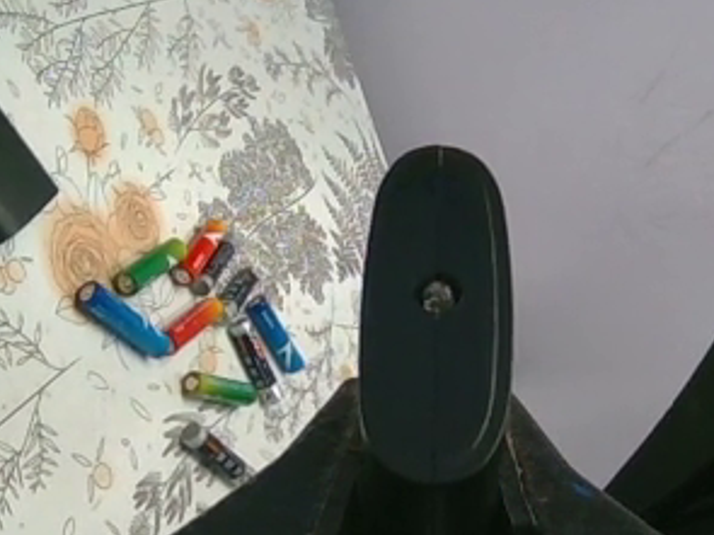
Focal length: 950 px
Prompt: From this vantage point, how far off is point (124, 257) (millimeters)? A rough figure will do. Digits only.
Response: 378

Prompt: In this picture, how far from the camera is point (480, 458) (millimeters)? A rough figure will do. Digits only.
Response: 81

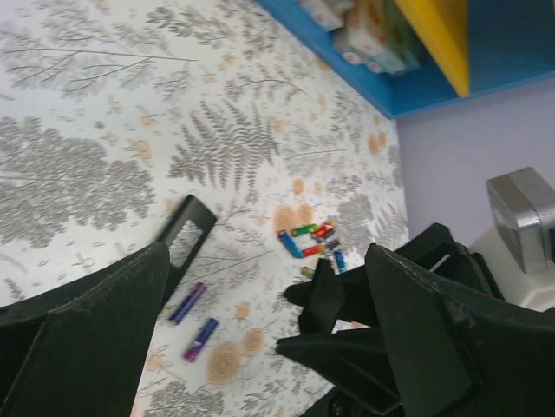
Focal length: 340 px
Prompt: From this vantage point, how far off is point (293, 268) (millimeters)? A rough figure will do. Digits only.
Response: 425

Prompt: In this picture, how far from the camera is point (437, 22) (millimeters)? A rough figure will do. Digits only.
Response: 462

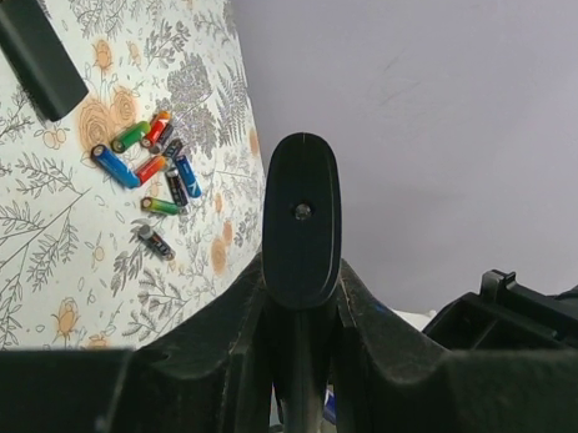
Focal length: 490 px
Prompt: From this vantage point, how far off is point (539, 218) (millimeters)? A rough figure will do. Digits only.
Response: 737

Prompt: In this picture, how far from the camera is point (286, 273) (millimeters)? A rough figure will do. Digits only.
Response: 85

